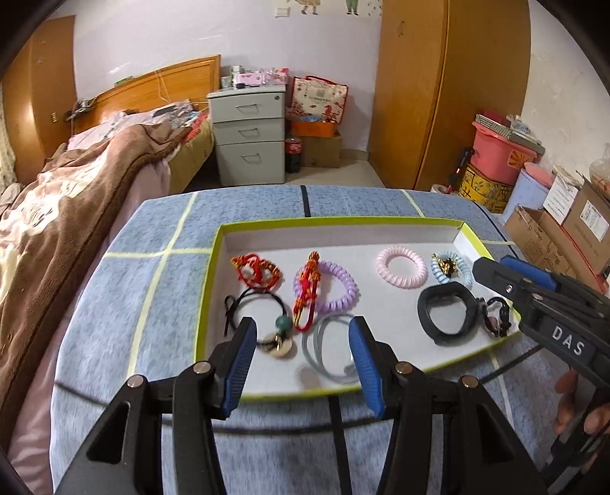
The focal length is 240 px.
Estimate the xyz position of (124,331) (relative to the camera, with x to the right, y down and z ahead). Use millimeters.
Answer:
(-156, 61, 157)

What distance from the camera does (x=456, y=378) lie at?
14.1cm

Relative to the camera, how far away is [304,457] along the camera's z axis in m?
0.109

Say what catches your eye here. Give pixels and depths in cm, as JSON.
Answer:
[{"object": "white tray", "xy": [461, 234], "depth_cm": 23.8}, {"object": "blue checked cloth", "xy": [159, 289], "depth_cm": 19.2}]

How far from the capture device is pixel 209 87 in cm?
110.4

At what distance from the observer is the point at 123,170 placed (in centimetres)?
47.4

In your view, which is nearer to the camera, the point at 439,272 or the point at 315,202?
the point at 439,272

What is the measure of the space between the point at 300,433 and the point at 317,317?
90 millimetres

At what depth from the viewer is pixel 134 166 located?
19.75 inches

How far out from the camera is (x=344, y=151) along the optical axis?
5.264ft

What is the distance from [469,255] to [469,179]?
877 millimetres

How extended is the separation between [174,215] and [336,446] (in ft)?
0.995

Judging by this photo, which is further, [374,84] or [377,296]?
[374,84]

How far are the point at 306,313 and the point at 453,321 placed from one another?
13.5 centimetres

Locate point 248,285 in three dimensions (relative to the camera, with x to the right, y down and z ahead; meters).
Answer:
(-0.045, 0.019, 0.193)

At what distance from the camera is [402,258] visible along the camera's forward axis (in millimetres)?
227

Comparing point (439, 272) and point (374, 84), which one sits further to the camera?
point (374, 84)

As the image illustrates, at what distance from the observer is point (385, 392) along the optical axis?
68mm
